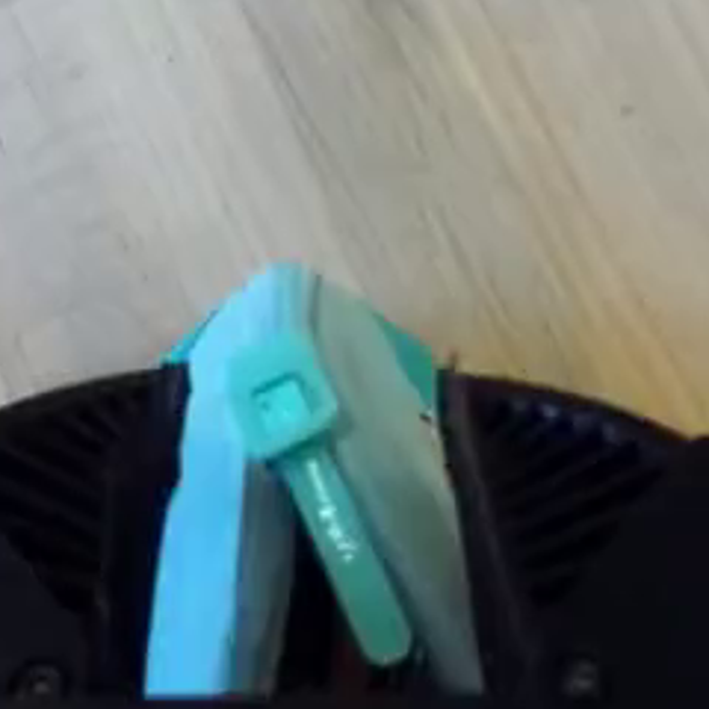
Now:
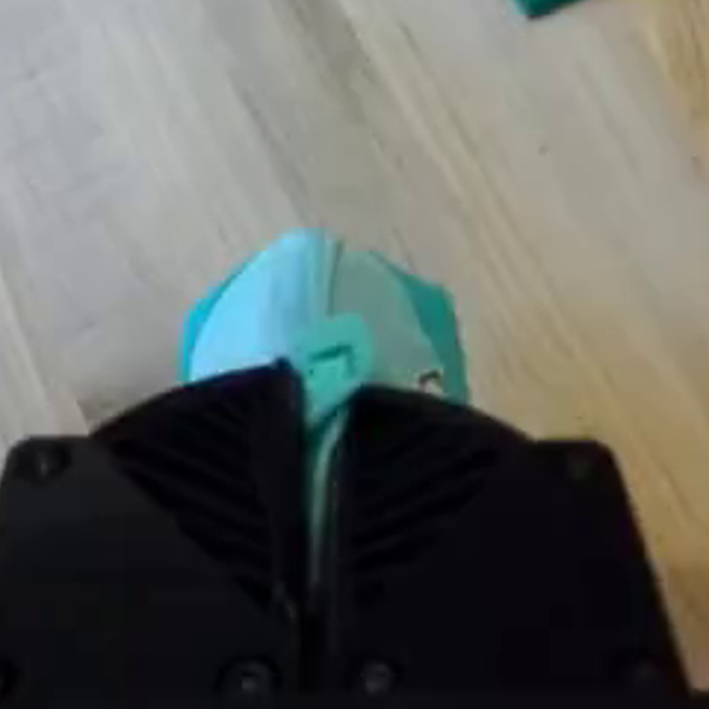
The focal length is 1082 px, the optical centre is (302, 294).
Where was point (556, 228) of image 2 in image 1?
[638, 210]
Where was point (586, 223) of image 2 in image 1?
[675, 204]
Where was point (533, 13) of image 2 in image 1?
out of view
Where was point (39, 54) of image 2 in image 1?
out of view
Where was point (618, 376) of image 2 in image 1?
out of view
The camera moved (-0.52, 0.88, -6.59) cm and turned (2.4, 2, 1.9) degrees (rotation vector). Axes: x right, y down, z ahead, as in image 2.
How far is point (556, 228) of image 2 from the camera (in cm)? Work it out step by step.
Match in image 1: (638, 210)
Lens distortion: small
Without the rotation = (638, 210) rotated by (-2.4, -2, -1.9) degrees = (594, 246)
Disparity in x = 594 − 556 = 38 px
Pixels from centre = 594 − 302 = 292 px
Depth = (focal length × move right − pixels from centre × move ahead) ÷ disparity = (1082 × (-0.52) − 292 × (-6.59)) ÷ 38 = (-562.64 − (-1924.28)) ÷ 38 = 1361.64 ÷ 38 = 35.8 cm
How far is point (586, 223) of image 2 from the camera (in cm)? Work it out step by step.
Match in image 1: (675, 204)
Lens distortion: small
Without the rotation = (675, 204) rotated by (-2.4, -2, -1.9) degrees = (630, 239)
Disparity in x = 630 − 586 = 44 px
Pixels from centre = 630 − 302 = 328 px
Depth = (focal length × move right − pixels from centre × move ahead) ÷ disparity = (1082 × (-0.52) − 328 × (-6.59)) ÷ 44 = (-562.64 − (-2161.52)) ÷ 44 = 1598.88 ÷ 44 = 36.3 cm
